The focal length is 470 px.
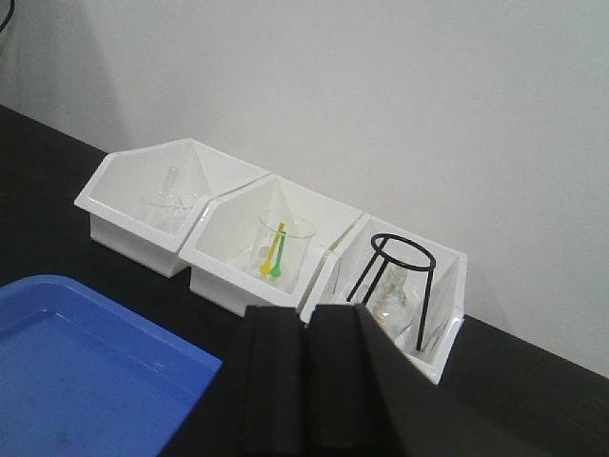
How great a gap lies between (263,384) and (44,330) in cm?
45.9

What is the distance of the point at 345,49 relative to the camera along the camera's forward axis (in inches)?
28.12

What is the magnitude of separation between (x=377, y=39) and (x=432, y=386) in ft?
2.234

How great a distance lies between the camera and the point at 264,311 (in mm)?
112

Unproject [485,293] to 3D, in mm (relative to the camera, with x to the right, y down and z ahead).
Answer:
(282, 122, 735)

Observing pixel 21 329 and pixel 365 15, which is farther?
pixel 365 15

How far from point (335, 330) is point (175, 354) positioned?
1.249 feet

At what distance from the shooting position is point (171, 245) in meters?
0.561

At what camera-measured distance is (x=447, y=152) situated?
700mm

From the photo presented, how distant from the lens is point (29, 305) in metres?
0.472

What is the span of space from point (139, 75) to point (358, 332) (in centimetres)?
86.0

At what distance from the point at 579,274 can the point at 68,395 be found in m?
0.659

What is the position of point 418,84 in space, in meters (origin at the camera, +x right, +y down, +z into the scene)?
(0.167, -0.191, 0.690)

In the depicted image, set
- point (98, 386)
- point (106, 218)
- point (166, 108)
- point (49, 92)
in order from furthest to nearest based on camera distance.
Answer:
point (49, 92) > point (166, 108) > point (106, 218) > point (98, 386)

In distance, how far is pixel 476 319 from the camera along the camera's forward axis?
29.41 inches

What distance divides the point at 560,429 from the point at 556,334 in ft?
0.613

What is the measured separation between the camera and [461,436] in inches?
2.65

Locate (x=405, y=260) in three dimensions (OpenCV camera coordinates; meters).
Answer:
(0.140, 0.062, 0.646)

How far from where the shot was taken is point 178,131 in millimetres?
859

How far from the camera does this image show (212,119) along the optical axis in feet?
2.712

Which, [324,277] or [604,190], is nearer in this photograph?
[324,277]

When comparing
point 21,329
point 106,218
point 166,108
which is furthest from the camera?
point 166,108

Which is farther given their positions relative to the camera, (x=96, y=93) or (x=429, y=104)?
(x=96, y=93)
